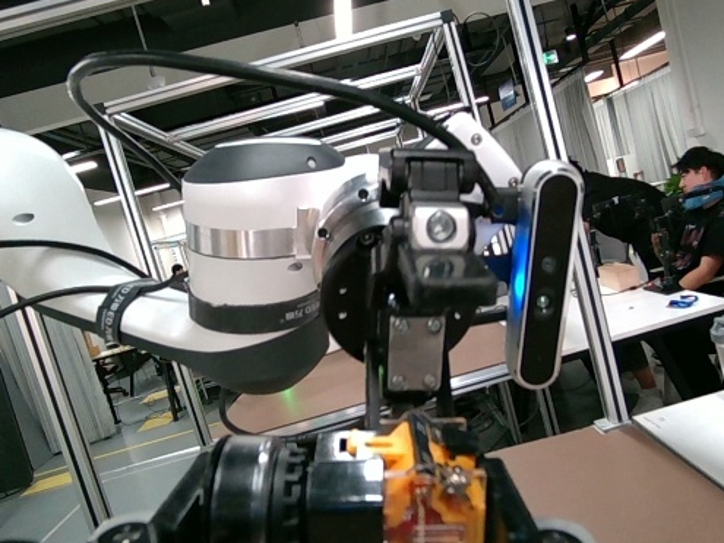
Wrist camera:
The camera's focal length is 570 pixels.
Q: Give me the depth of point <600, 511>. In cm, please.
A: 94.3 cm
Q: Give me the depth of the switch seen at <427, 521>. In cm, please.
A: 12.6 cm
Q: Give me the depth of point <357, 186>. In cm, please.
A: 28.6 cm
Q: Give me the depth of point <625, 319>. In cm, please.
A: 206.4 cm
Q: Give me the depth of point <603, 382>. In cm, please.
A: 122.9 cm
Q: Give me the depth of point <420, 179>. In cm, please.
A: 23.7 cm
